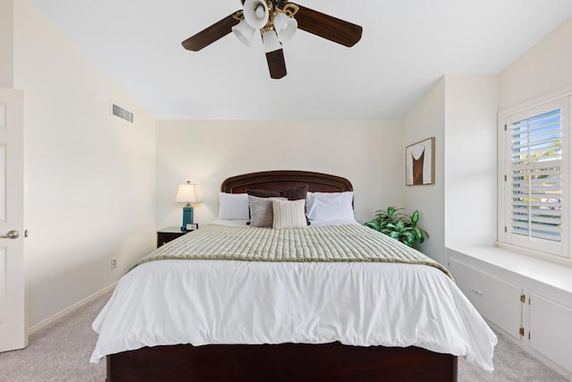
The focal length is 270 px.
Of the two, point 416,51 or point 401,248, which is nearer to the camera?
point 401,248

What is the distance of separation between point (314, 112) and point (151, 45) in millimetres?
2083

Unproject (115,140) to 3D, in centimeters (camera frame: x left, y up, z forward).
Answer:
(200, 59, 317)

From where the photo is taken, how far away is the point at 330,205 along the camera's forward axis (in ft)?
11.4

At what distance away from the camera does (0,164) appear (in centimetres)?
193

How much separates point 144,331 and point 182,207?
2822 millimetres

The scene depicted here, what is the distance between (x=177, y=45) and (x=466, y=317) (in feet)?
10.3

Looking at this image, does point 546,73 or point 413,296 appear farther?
point 546,73

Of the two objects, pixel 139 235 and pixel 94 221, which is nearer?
pixel 94 221

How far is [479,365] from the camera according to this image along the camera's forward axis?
1.39m

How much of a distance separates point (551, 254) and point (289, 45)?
2.97 m

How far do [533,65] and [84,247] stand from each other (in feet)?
15.2

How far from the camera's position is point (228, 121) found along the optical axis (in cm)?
403

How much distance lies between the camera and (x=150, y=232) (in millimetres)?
3934

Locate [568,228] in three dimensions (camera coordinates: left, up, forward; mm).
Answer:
(-2251, -299, 2152)

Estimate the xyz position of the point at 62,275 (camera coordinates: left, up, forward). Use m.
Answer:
(2.05, -0.78, 2.48)

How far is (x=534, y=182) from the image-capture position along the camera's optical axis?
7.97ft

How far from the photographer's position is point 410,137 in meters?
3.74

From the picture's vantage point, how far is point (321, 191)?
3979mm

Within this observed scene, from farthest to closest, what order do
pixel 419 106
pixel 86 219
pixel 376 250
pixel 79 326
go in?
pixel 419 106
pixel 86 219
pixel 79 326
pixel 376 250

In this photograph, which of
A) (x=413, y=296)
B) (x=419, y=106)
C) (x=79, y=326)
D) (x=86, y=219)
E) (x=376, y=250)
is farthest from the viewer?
(x=419, y=106)

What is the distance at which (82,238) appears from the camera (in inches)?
107

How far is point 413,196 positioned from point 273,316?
2.95 meters
